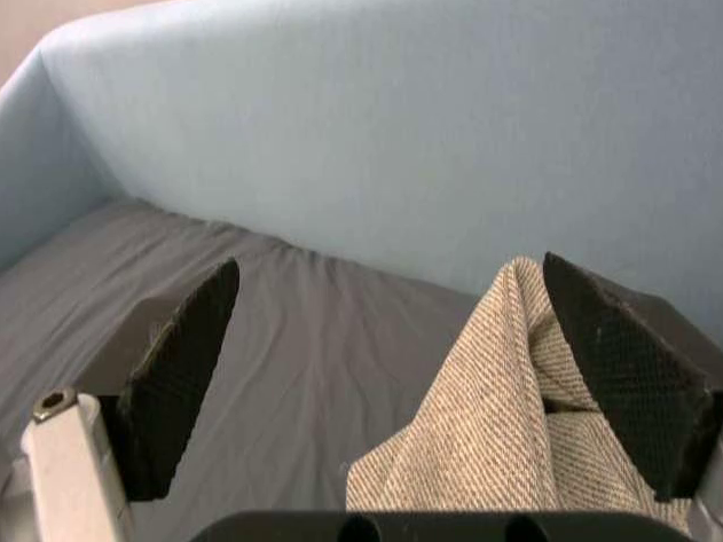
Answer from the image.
[request] Please tell me the depth of point 331,309 as seen from the camera.
[reply] roughly 0.626 m
[request] Quick one: depth of point 297,21?
[reply] roughly 0.578 m
[request] Determine the distance from point 331,309 to point 297,21.
[reply] roughly 0.347 m
[request] Could you estimate how much farther point 293,281 is from the camera than point 681,165?
[reply] roughly 0.297 m
